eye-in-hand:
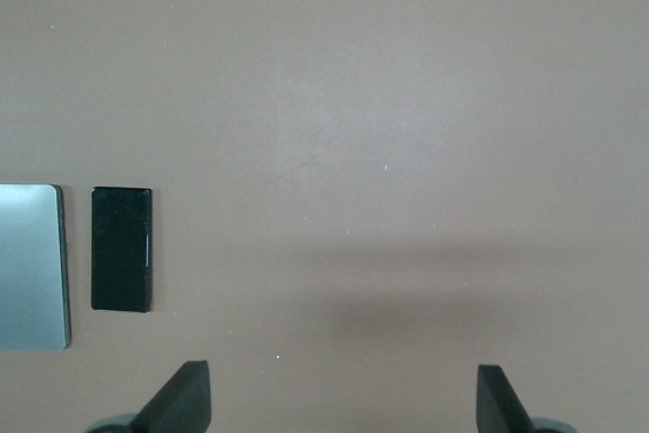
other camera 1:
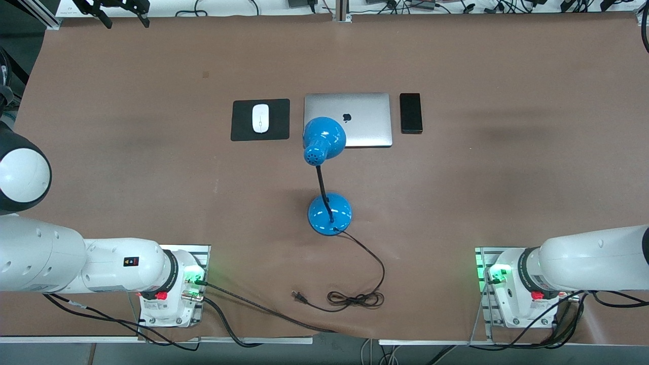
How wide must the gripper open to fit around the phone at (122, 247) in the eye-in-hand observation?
7.6 cm.

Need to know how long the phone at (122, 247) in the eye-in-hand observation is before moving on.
15.5 cm.

